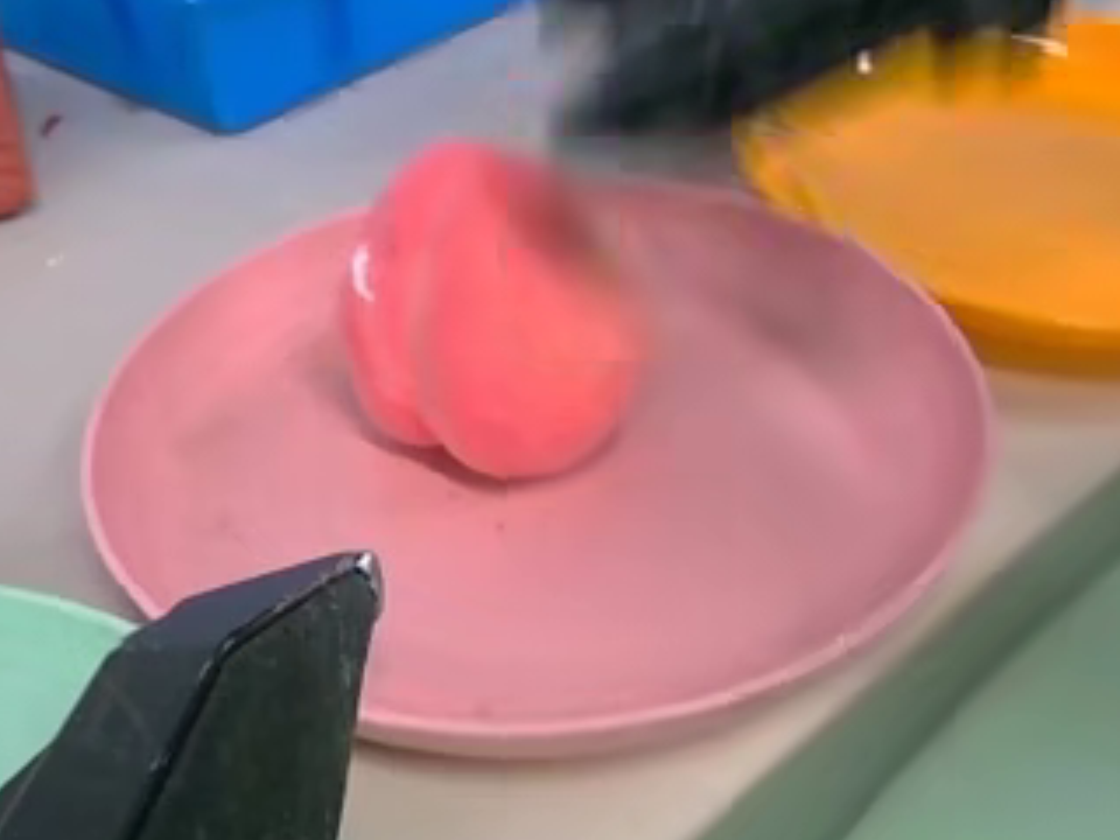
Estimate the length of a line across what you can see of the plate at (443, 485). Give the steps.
Physical span ≈ 18.7 cm
Endpoints: (92, 526), (986, 422)
Span in pixels = √((986 - 92)² + (526 - 422)²) = 900 px
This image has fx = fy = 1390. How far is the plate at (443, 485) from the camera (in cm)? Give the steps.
Depth = focal length · physical span / span in pixels = 1390 · 18.7 / 900 = 28.9 cm
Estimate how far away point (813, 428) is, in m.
0.327
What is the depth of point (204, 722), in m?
0.073
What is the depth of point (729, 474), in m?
0.315
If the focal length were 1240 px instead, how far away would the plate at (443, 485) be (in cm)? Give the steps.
Depth = focal length · physical span / span in pixels = 1240 · 18.7 / 900 = 25.8 cm
